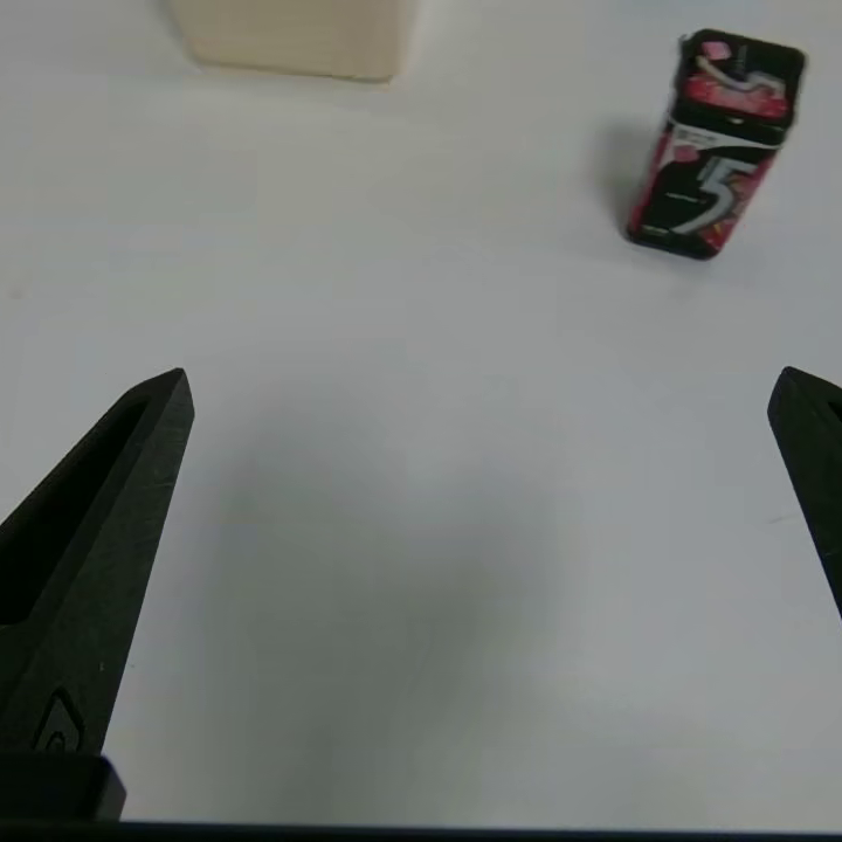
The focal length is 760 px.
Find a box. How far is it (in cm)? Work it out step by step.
Location: (296, 36)
Edge pixels: (179, 41), (407, 41)
Span in the image = 407 − 179 = 228 px
Actual span ≈ 11.3 cm
Distance from the camera = focal length × actual span ÷ span in the image = 760 × 11.3 ÷ 228 = 37.7 cm
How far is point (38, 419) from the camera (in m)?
0.307
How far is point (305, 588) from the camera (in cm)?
27.9
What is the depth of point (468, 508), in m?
0.290
